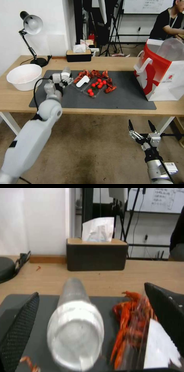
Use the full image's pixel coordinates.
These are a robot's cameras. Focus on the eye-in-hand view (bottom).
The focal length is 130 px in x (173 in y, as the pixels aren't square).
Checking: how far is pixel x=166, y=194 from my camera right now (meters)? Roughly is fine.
Somewhere near 2.32 meters.
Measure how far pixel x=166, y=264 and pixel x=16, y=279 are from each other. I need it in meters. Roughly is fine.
roughly 0.63 meters
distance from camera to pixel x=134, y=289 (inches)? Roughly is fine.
16 inches or so.
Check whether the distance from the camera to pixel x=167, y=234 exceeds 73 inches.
Yes
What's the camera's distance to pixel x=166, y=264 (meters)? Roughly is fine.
Somewhere near 0.60 meters.
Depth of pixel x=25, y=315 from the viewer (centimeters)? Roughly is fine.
9 centimeters or so.
